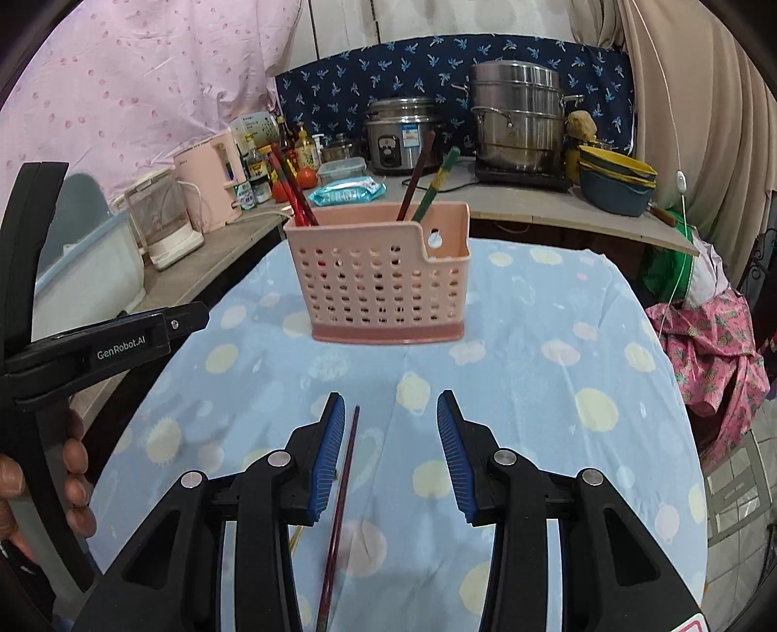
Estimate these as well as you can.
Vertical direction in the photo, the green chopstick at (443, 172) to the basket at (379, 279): down.
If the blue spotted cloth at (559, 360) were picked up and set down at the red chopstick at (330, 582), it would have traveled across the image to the left.
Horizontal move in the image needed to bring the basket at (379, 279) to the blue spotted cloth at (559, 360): right.
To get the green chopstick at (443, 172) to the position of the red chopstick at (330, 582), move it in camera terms 0.09 meters left, 0.32 meters down and 0.06 meters back.
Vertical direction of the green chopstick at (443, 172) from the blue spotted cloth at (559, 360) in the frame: up
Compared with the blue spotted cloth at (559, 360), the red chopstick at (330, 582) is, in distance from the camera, closer.
